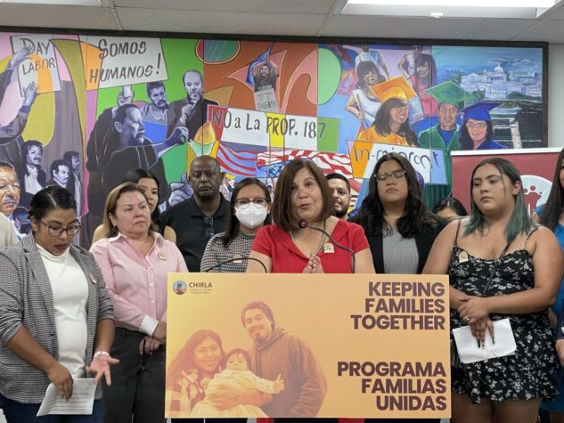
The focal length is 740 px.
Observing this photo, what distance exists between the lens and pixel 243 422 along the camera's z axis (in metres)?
3.99

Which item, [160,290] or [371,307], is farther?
[160,290]

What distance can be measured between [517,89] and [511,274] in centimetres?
370

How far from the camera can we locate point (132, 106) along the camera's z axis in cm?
597

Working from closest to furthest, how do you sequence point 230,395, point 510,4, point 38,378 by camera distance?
point 230,395 → point 38,378 → point 510,4

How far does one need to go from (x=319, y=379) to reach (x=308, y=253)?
2.24 ft

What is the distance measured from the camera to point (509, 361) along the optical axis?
2949mm

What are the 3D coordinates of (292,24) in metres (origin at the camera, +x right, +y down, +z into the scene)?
(0.08, -1.48, 5.83)

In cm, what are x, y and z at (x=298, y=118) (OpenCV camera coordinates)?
(14, -77, 613)

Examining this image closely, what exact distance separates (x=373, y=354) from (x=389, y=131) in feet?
13.5

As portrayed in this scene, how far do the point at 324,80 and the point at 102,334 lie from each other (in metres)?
3.61

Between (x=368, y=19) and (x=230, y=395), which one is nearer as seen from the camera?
(x=230, y=395)

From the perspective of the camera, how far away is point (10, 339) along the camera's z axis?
9.29ft

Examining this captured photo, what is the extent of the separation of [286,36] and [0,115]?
239cm

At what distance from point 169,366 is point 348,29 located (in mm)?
4307

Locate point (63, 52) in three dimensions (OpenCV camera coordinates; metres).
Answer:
(-1.76, -1.28, 5.92)

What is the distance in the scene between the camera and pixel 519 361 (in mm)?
2954

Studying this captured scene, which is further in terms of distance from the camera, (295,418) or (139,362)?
(139,362)

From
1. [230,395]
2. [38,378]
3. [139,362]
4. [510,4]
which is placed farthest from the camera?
[510,4]

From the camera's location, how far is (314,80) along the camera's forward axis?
6.14 meters

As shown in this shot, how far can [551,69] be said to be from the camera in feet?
21.1

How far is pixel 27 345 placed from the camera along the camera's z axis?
9.25 feet

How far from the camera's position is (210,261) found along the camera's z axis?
3872 mm
